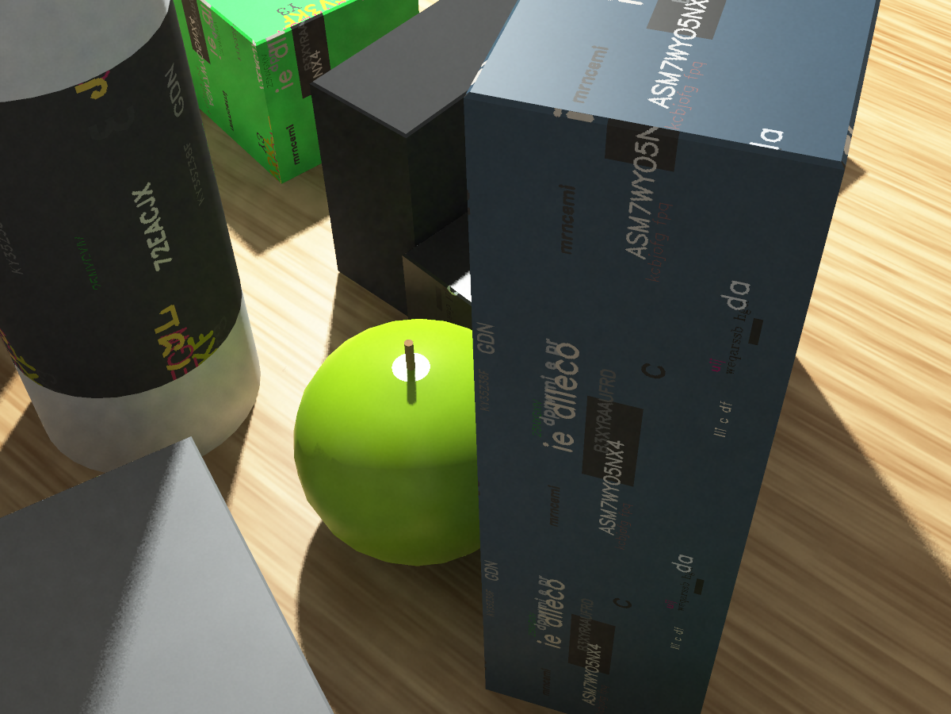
Question: How far apart are the point at (128, 408) and the point at (185, 406) in real space, point to point? [inches] Return JSON.
Answer: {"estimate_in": 0.7}

Question: Estimate depth: the point at (185, 406). [inches] Return JSON.
Answer: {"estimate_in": 15.2}

Question: Can you tell me which is farther away, the point at (511, 82) or the point at (410, 202)? Return JSON.
Answer: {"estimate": "point at (410, 202)"}

Question: How far from the camera would you say the point at (128, 408) is? [inches] Return JSON.
Answer: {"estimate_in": 14.8}

Question: What's the distance to the point at (105, 190) from the camera position? [inches] Return JSON.
Answer: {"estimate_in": 12.4}

Question: In this picture, how far from the camera is the point at (826, 635)? [inches] Return JSON.
Answer: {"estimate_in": 14.1}

Question: the depth at the point at (47, 485)? [inches] Return JSON.
Answer: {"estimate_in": 15.7}

